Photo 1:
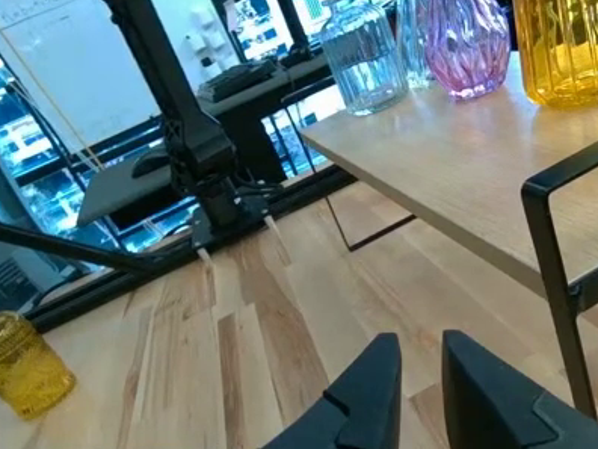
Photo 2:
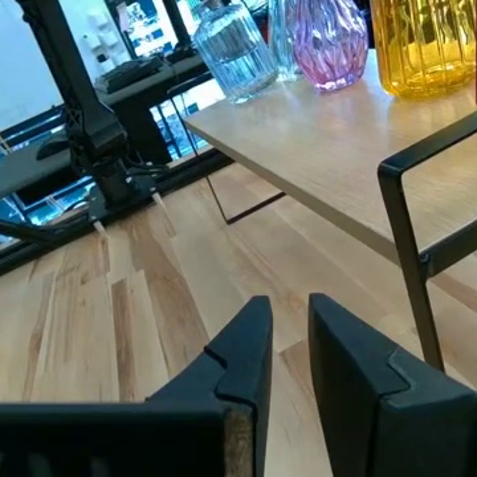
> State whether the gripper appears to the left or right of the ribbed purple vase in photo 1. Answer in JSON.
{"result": "left"}
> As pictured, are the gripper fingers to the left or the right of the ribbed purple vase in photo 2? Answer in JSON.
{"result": "left"}
